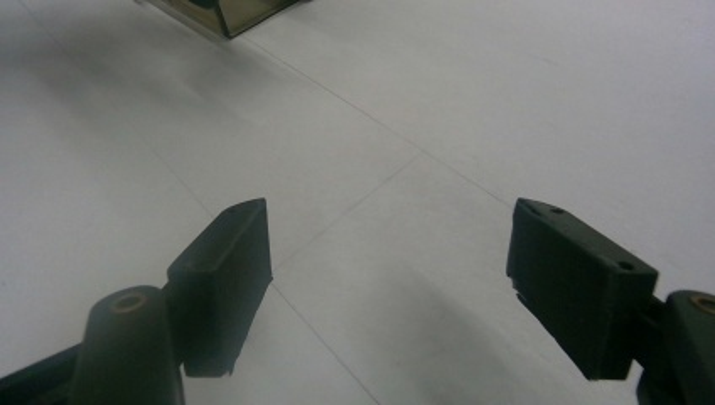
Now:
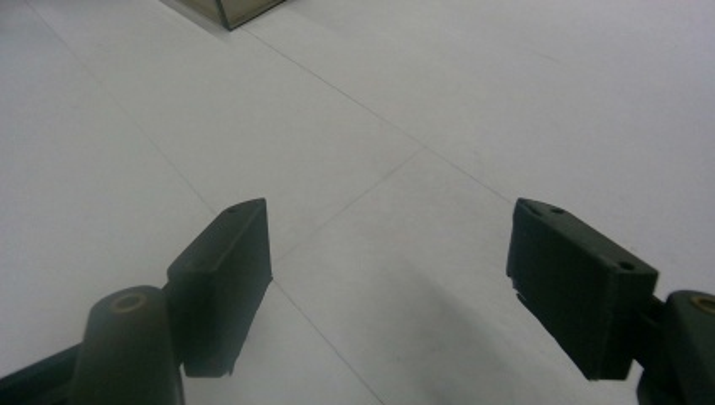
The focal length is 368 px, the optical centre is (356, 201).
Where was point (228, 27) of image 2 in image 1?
[228, 36]
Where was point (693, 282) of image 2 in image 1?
[694, 284]
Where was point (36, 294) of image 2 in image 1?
[39, 301]
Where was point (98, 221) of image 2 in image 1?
[100, 229]
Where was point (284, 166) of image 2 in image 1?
[283, 172]
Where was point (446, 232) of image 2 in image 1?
[445, 235]
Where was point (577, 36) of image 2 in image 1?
[575, 39]
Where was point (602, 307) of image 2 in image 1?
on the gripper
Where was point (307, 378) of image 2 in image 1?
[307, 383]
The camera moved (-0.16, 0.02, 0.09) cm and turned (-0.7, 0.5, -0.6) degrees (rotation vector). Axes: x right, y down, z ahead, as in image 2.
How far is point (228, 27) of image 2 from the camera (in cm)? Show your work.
Same point in image 1: (228, 36)
Lens distortion: small
Without the rotation = (228, 36) rotated by (0.7, -0.5, 0.6) degrees = (225, 29)
Shift in x = 225 - 228 = -3 px, too small to triangulate
Depth by eye ~ 23.9 cm
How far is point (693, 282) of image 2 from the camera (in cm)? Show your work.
Same point in image 1: (694, 284)
Lens distortion: small
Without the rotation = (694, 284) rotated by (0.7, -0.5, 0.6) degrees = (686, 282)
Shift in x = 686 - 693 = -7 px, too small to triangulate
Depth by eye ~ 13.5 cm
